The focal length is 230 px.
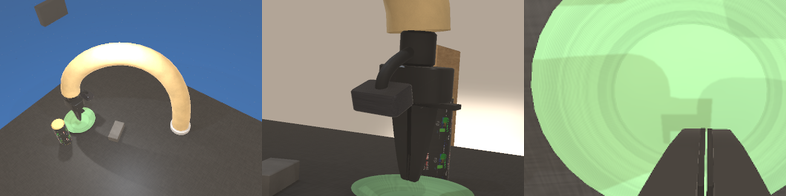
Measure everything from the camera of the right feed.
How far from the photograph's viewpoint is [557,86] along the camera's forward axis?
12.6 centimetres

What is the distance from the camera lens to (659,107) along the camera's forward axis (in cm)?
13.7

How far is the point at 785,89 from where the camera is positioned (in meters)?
0.113

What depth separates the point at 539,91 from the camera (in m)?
0.126

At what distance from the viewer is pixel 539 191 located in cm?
19.0
